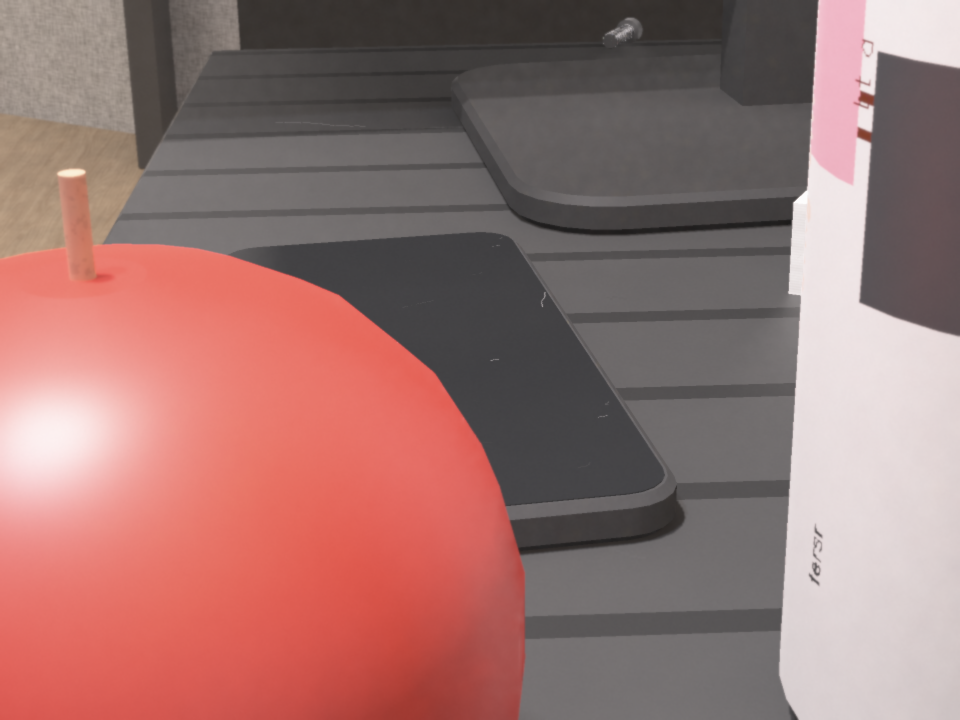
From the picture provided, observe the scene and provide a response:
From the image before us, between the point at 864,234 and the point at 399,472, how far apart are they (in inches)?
2.49

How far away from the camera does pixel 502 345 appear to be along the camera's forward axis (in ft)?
1.083

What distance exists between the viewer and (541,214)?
16.79 inches

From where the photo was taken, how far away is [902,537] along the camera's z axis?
187mm

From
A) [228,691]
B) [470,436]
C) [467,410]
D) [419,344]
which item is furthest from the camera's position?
[419,344]

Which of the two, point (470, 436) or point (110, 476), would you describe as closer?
point (110, 476)

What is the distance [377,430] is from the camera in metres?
0.151

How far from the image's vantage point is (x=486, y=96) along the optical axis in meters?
0.526

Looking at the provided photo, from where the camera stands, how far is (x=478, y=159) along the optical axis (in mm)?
494

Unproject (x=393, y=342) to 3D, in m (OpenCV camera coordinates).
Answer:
(-0.009, -0.002, 0.170)

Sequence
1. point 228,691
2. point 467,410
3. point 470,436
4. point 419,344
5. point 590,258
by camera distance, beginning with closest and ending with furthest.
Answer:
point 228,691
point 470,436
point 467,410
point 419,344
point 590,258

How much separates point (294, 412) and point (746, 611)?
12.2 cm

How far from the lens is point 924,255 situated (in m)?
0.175

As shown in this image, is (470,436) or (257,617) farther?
(470,436)

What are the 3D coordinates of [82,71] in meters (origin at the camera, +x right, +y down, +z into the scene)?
(-0.927, -0.673, 3.895)

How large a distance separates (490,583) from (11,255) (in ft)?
9.876

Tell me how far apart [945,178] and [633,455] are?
4.66 inches

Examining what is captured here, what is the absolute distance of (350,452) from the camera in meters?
0.147

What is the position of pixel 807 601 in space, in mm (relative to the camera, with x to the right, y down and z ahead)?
(40, 30, 206)

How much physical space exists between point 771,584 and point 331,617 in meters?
0.131

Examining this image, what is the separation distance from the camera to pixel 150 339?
148 mm

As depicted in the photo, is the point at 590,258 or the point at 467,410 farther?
the point at 590,258

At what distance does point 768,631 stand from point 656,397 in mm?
88
